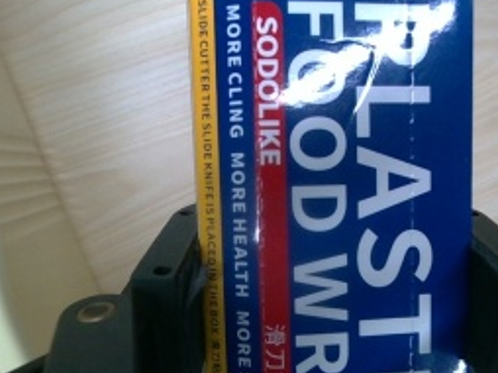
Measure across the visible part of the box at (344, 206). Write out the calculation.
Actual size ≈ 5.3 cm
Edges: (199, 206), (469, 206)
Size in pixels = 469 - 199 = 270 px
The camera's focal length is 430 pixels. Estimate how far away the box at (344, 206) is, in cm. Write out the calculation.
Depth = focal length × actual size / size in pixels = 430 × 5.3 / 270 = 8.4 cm
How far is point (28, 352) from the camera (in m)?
0.168
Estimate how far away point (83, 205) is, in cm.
29.7
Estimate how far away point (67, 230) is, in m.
0.284
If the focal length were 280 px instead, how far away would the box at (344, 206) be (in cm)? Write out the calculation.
Depth = focal length × actual size / size in pixels = 280 × 5.3 / 270 = 5.5 cm
